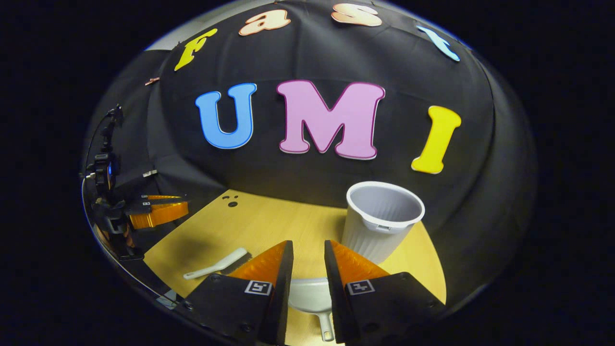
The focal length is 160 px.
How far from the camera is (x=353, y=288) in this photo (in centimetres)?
6.3

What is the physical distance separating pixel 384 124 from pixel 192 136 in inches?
35.91

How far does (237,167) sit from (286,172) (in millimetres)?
269

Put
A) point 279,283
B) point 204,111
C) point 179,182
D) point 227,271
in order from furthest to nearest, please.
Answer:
point 179,182, point 204,111, point 227,271, point 279,283

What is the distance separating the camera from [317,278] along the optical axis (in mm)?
374

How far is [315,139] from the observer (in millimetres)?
543

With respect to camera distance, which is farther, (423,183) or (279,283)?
(423,183)

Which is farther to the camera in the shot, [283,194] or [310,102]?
[283,194]

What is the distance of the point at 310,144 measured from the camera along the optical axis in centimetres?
56.3

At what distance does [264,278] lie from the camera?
81 millimetres

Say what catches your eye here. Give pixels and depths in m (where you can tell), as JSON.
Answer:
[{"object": "yellow wooden table", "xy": [269, 226], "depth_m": 0.628}, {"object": "grey dustpan", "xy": [310, 295]}, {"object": "white small broom", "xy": [216, 265], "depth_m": 0.335}, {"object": "bin", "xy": [379, 221]}]

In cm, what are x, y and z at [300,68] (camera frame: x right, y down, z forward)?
(-2.6, -40.8, 39.1)

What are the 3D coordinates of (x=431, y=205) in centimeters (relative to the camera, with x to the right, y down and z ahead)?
(61.0, 16.4, 57.2)

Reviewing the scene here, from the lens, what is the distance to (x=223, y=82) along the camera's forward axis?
0.438 metres

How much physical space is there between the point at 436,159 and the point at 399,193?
247 mm

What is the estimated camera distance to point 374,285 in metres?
0.062

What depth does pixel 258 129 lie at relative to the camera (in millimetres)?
570

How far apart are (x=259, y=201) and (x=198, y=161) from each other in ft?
1.556
